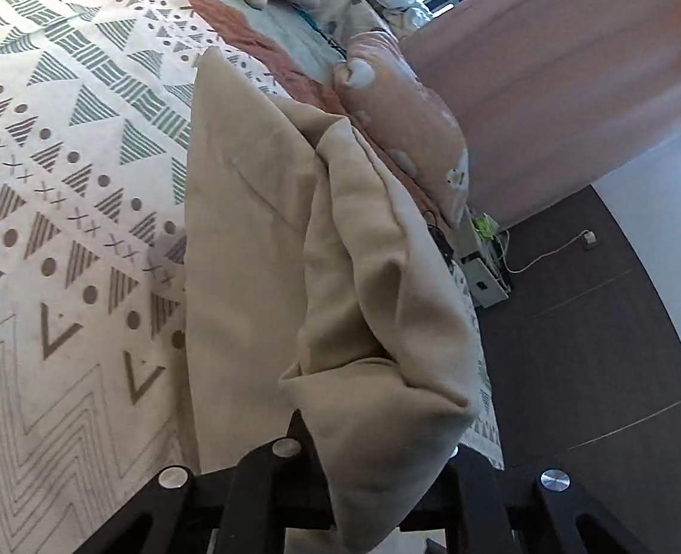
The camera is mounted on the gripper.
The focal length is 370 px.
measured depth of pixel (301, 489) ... 6.9 centimetres.
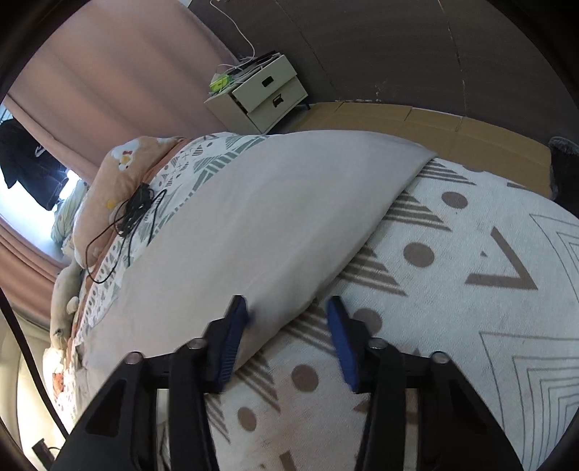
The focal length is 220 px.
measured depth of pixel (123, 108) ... 96.2 centimetres.
